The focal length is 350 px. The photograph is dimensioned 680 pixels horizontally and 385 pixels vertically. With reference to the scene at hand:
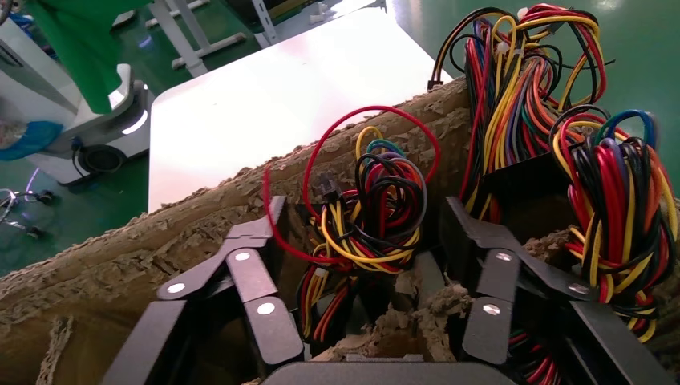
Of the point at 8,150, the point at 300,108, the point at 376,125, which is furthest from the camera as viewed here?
the point at 8,150

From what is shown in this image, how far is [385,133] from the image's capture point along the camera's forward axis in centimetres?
20.3

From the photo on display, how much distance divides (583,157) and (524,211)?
80 mm

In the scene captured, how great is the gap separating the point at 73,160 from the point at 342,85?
158.5 cm

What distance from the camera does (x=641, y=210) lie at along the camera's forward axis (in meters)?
0.115

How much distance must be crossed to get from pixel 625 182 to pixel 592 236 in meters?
0.024

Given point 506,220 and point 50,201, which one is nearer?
point 506,220

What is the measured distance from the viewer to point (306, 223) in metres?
0.217

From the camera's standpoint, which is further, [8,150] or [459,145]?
[8,150]

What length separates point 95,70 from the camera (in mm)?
1138

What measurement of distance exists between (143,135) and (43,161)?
47.7 centimetres

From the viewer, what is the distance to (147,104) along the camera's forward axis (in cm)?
181.6

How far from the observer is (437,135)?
21.6cm

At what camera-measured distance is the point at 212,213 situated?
0.201 metres

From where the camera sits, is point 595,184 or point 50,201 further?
point 50,201

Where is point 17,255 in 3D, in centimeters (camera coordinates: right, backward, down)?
(-153.9, -164.0, 27.9)

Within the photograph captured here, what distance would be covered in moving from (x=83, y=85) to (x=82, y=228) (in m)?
0.858

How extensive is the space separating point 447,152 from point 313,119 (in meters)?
0.466

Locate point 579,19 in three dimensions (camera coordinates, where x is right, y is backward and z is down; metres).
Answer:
(0.113, -0.165, -0.084)

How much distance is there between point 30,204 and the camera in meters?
1.845

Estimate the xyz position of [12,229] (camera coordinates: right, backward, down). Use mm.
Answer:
(-1670, -1755, 169)

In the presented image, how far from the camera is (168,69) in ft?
7.720

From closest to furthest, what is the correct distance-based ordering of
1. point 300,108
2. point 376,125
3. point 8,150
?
point 376,125, point 300,108, point 8,150
